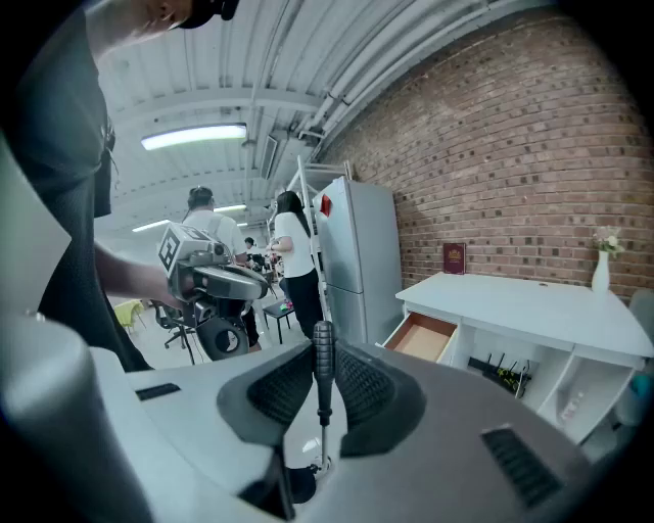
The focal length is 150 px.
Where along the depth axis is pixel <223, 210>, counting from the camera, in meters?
3.635 meters.
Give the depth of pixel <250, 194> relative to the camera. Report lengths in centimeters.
371.8 centimeters.
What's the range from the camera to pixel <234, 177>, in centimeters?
261.1 centimeters.
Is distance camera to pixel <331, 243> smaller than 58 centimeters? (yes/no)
No.
